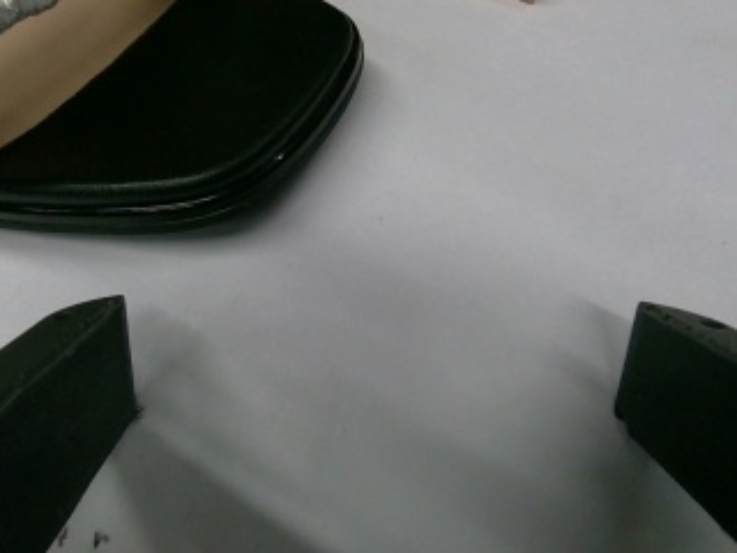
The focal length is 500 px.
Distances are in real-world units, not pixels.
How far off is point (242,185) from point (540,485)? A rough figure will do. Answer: About 0.08m apart.
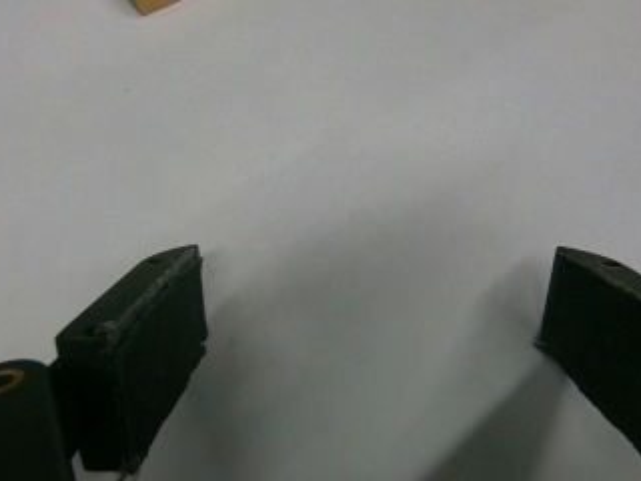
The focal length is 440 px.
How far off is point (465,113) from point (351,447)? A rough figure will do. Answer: About 0.10m apart.
